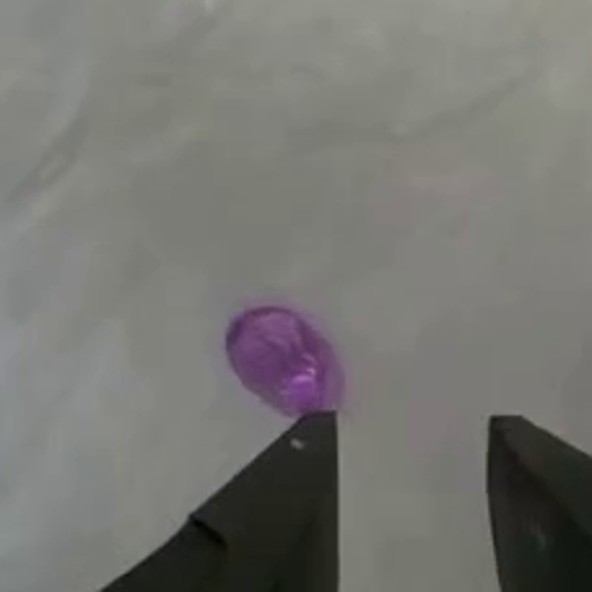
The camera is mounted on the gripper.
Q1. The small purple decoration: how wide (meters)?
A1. 0.014

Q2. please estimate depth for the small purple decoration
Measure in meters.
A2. 0.140

